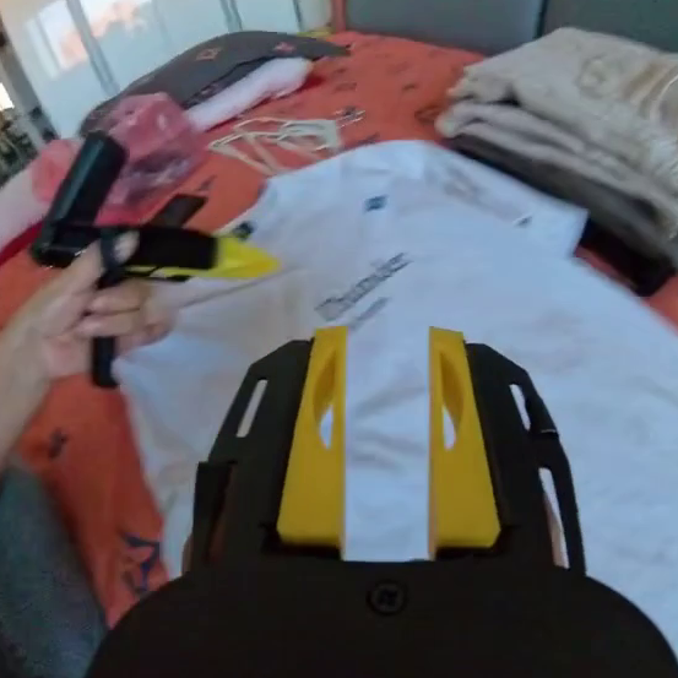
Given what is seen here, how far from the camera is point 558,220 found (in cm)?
28.6

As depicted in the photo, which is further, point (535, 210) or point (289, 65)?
point (289, 65)

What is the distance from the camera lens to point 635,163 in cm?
21.4

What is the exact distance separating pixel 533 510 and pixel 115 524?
0.343 meters

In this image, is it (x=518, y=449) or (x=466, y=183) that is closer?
(x=518, y=449)

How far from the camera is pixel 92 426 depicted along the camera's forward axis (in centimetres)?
31.6

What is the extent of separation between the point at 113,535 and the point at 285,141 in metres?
0.611

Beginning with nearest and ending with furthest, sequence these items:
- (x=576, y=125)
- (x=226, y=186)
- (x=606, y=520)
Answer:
(x=606, y=520) < (x=576, y=125) < (x=226, y=186)

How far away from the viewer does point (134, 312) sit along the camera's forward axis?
211mm

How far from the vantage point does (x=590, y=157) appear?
0.821 feet

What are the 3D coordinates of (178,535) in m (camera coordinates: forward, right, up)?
(0.230, -0.127, -0.150)

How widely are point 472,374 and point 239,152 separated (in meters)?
0.635

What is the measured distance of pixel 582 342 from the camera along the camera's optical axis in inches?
9.57

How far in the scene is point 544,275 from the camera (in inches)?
10.87

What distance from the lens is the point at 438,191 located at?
34.7cm

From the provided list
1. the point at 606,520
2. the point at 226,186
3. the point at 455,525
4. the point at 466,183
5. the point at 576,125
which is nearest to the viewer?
the point at 455,525

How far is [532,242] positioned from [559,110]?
144mm

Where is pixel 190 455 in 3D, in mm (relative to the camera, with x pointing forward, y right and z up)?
(264, -123, -95)

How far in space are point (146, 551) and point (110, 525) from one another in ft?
0.165

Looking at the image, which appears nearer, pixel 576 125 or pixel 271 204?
pixel 576 125

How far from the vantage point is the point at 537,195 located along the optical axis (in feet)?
1.017

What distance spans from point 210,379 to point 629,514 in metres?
0.357

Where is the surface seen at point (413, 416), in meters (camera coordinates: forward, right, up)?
(0.254, 0.056, -0.059)
